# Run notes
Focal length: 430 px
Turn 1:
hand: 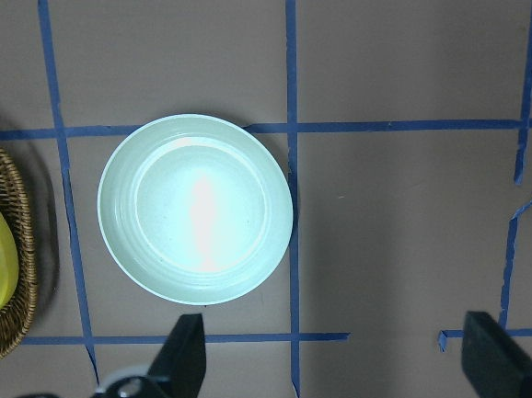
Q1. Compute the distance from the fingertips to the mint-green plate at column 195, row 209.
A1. approx. 0.324 m

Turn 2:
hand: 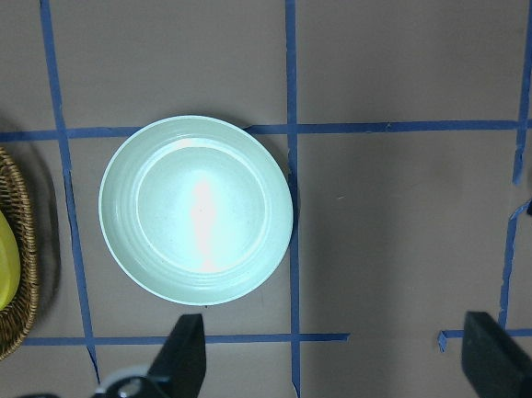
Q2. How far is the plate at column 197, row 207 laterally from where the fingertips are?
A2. left: 0.129 m

